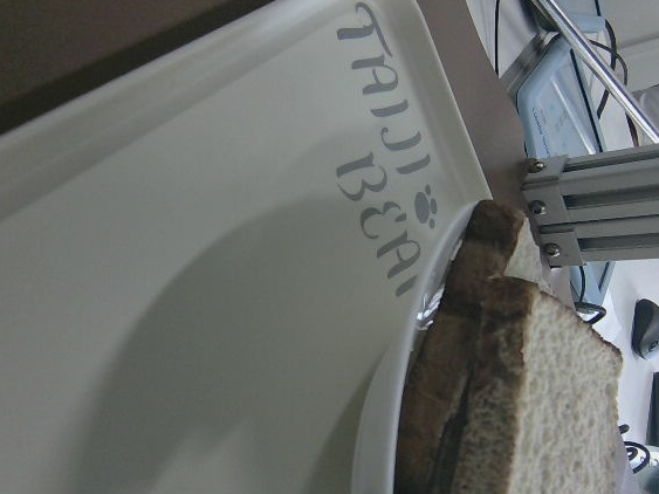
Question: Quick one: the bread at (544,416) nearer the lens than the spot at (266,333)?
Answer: Yes

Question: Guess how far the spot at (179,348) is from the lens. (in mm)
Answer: 155 mm

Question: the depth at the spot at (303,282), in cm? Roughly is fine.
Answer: 19 cm

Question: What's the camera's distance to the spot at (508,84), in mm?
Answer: 579 mm

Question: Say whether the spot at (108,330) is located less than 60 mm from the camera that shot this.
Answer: No

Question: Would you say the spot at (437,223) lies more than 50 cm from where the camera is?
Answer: No

